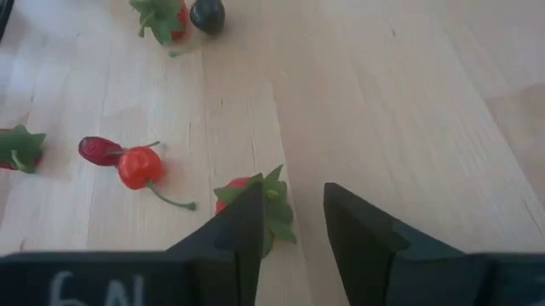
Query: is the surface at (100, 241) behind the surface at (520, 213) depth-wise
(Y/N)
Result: Y.
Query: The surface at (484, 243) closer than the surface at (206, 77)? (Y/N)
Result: Y.
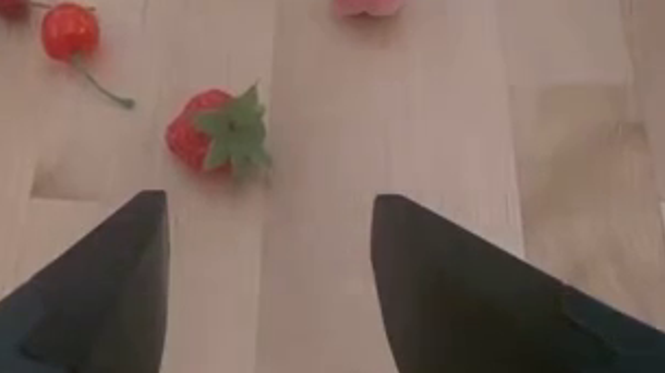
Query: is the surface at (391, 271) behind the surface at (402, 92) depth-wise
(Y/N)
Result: N.
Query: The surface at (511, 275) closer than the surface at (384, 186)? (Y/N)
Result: Y.
